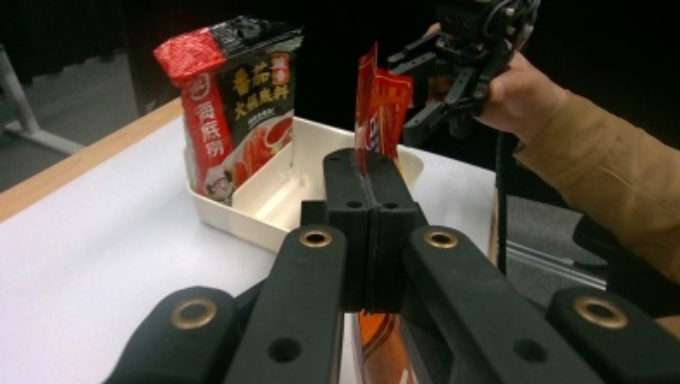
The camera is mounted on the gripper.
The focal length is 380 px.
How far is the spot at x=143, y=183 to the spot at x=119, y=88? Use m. 1.991
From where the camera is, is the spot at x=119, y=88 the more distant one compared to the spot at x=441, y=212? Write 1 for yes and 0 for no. 1
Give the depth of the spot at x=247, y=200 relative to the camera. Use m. 0.414
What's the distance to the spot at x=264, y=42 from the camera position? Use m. 0.359
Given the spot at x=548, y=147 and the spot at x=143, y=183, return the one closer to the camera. spot at x=548, y=147
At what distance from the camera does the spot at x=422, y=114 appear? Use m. 0.305
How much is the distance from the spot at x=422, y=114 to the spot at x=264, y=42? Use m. 0.171
